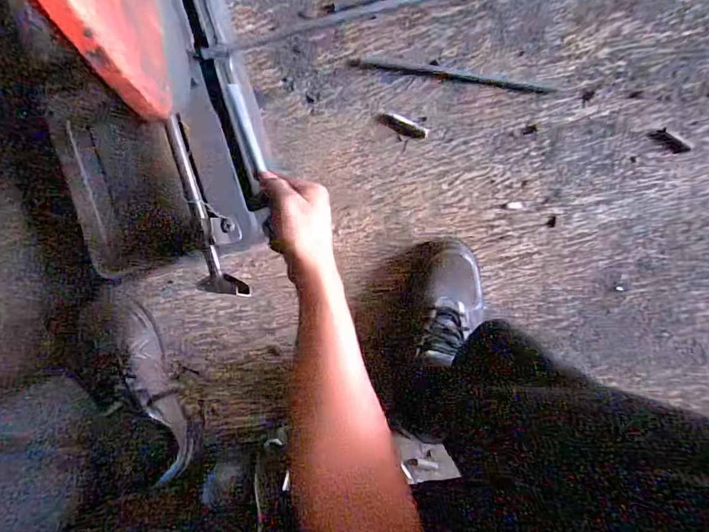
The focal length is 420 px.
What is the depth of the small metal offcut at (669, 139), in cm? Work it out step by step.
Edges: (655, 130), (688, 152)
Physical size ~ 5.6 cm
Apparent size = sqrt((688 - 655)**2 + (152 - 130)**2) = 40 px
Depth = focal length * physical size / apparent size = 420 * 5.6 / 40 = 58.8 cm
